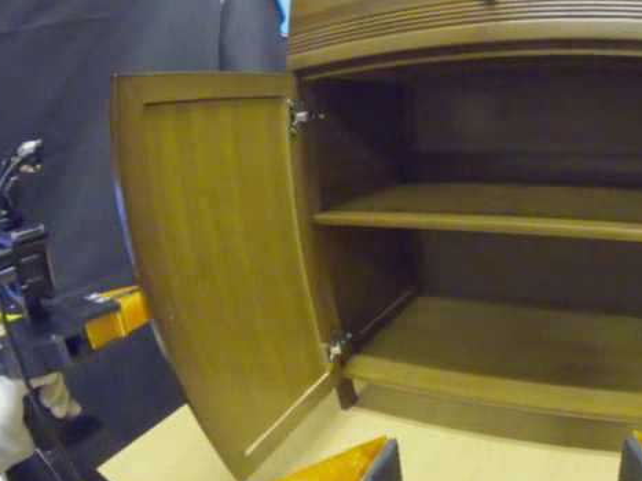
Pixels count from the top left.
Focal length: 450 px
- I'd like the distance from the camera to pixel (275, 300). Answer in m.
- 0.556 m from the camera.
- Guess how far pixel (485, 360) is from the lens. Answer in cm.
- Somewhere near 63.3 cm.
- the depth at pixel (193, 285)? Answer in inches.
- Close to 17.7 in.
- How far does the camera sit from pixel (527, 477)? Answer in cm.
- The camera is 47.3 cm from pixel (527, 477).
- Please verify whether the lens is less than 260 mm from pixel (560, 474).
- no
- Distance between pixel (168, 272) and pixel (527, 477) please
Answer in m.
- Approximately 0.539 m.
